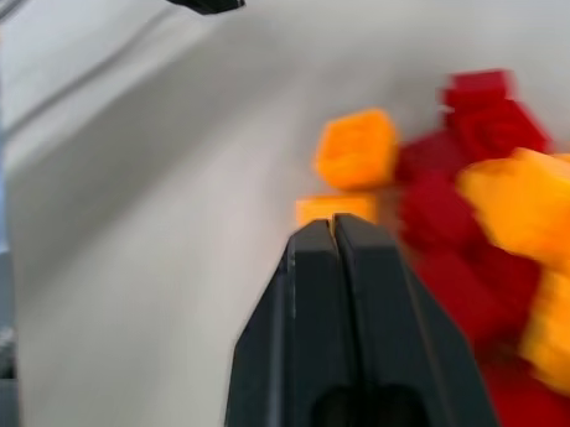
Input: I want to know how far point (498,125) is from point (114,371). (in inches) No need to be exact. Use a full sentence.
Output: The vector from point (498,125) to point (114,371) has a length of 8 inches.
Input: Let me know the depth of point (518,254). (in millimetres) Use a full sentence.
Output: Seen from the camera, point (518,254) lies at a depth of 161 millimetres.
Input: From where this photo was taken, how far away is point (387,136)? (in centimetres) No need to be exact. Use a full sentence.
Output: From the lens, point (387,136) is about 21 centimetres away.
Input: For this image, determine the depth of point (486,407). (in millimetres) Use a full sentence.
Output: In camera coordinates, point (486,407) has a depth of 58 millimetres.
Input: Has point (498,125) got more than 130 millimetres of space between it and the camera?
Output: Yes.
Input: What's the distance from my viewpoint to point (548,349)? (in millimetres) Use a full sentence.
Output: Measured from the camera, point (548,349) is 132 millimetres away.
